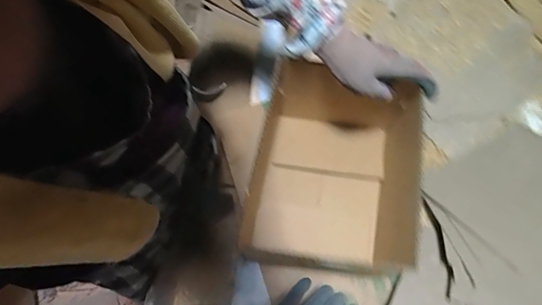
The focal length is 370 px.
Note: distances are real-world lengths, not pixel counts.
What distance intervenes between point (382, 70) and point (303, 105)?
0.176 m

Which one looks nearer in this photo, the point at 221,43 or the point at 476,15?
the point at 476,15

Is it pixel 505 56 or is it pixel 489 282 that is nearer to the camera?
pixel 489 282

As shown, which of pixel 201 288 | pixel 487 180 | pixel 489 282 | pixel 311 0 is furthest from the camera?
pixel 201 288

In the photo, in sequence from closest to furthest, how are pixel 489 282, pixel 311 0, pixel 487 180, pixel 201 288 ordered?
pixel 311 0 → pixel 489 282 → pixel 487 180 → pixel 201 288

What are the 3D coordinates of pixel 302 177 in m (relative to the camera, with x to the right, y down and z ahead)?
(0.051, 0.041, 0.602)

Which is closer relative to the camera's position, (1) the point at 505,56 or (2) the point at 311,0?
(2) the point at 311,0

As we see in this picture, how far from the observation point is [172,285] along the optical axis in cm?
70.3

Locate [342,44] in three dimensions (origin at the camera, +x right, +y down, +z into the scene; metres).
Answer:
(0.083, -0.126, 0.433)

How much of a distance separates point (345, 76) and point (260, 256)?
1.002 feet

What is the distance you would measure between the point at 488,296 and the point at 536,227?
13.2cm

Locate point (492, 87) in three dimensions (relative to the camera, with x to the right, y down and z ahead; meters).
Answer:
(0.375, -0.109, 0.627)

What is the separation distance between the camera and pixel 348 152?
61.7 cm

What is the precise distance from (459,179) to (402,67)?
252mm

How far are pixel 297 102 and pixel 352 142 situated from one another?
0.119m

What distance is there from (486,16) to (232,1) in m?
0.484

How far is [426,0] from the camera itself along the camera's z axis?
0.682 meters

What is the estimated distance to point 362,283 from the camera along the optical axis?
1.830 feet

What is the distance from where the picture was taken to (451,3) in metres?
0.652

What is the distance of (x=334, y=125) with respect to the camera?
0.640 metres

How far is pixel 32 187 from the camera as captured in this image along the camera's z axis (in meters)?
0.210

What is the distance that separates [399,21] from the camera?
0.668 m

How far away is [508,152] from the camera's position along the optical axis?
610 mm
